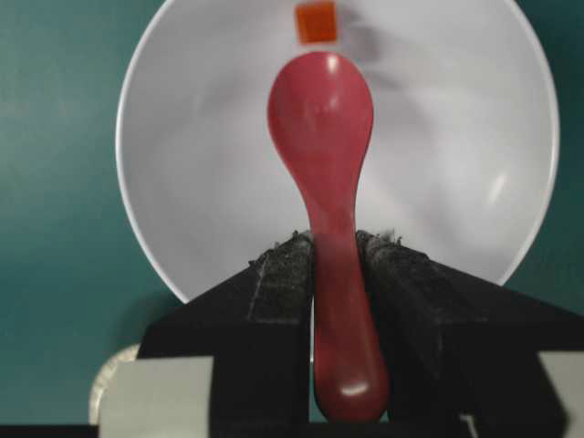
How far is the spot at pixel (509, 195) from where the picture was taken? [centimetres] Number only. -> 21.6
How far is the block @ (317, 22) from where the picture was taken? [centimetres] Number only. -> 24.4
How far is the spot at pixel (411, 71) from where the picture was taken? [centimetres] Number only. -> 25.8
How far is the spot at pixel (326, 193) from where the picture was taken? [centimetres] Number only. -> 16.1
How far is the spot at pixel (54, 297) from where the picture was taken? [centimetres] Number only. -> 30.5
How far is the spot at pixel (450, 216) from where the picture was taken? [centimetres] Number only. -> 24.4
